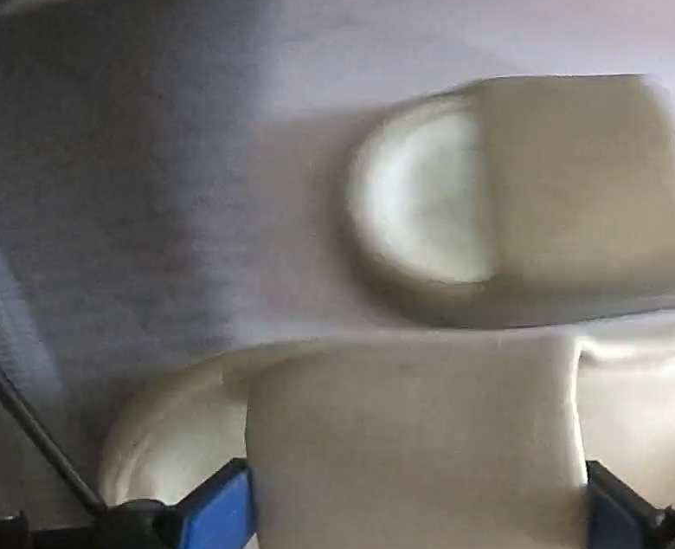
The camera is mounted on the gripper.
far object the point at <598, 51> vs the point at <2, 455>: point at <598, 51>
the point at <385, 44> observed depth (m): 0.301
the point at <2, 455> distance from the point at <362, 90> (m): 0.214
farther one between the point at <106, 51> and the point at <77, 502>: point at <106, 51>
